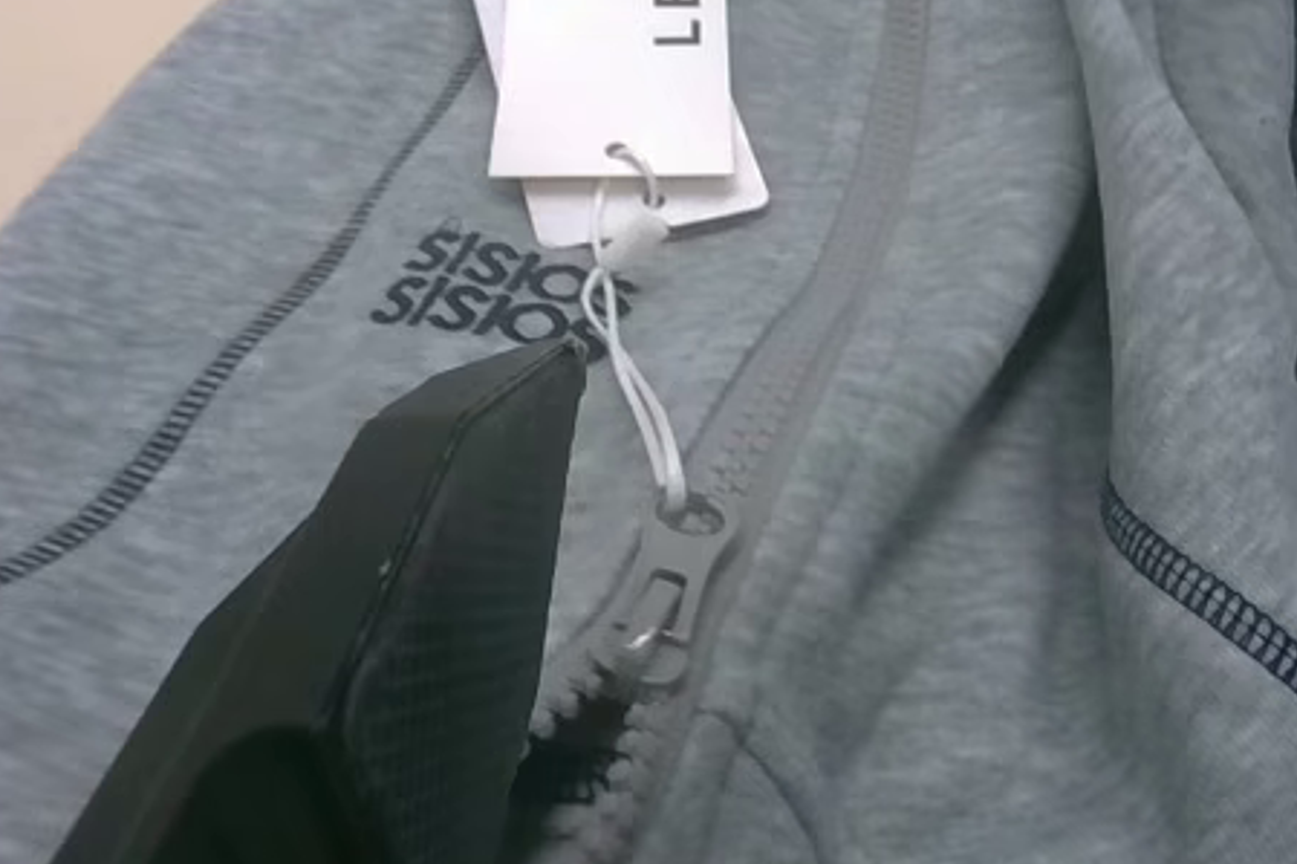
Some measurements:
### Looking at this picture, how long is the zipper slider, in centimetres? Format: JSON
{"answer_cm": 2.5}

### Camera-to-zipper slider range, in centimetres? Format: JSON
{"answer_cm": 12.4}

